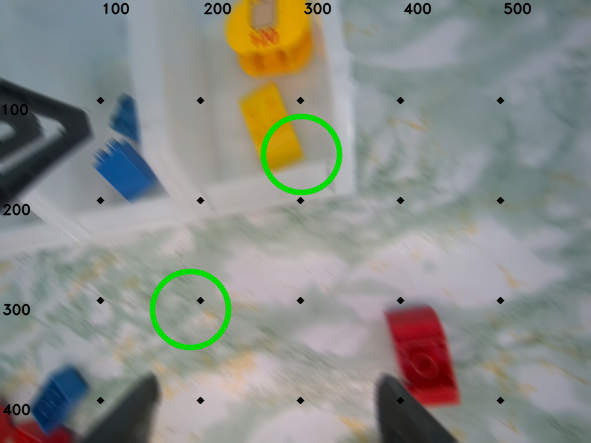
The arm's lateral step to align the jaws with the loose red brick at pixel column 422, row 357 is 108 millimeters to the right.
